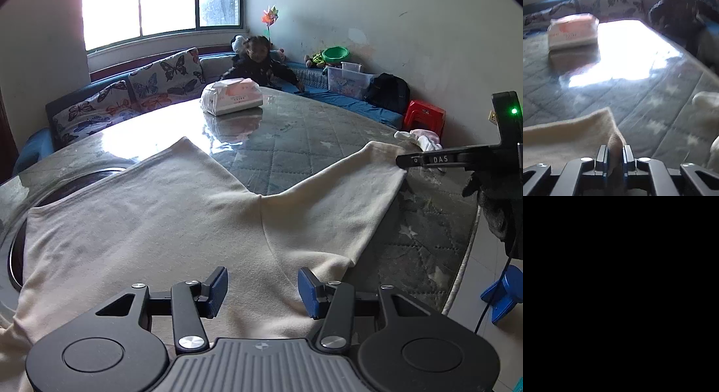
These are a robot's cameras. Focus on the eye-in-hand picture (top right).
The sleeve cuff near <615, 141>: less than 8 cm from camera? No.
The spot at <592, 137>: less than 50 cm from camera? Yes.
The spot at <547, 97>: less than 10 cm from camera? No.
The spot at <545, 52>: less than 70 cm from camera? Yes.
The spot at <632, 30>: less than 31 cm from camera? No.
The spot at <708, 121>: less than 10 cm from camera? No.
Report the depth value at the spot at <584, 143>. 18.9 cm or so.
Say the depth of the spot at <532, 22>. About 163.6 cm.
